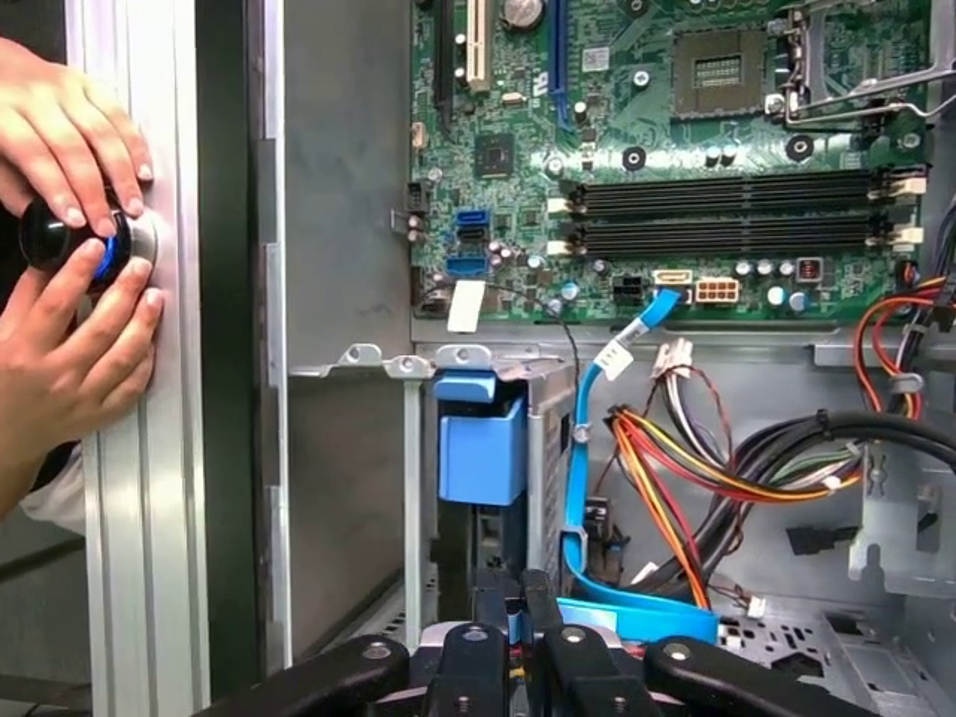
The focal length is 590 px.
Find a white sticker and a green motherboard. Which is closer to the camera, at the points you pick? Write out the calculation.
White sticker: pixel (469, 292), depth ≈ 26.4 cm
Green motherboard: pixel (613, 150), depth ≈ 29.8 cm
Depths: 26.4 < 29.8
Closer: white sticker
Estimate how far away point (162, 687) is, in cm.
42.4
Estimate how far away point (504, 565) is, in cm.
18.4
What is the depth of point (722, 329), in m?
0.295
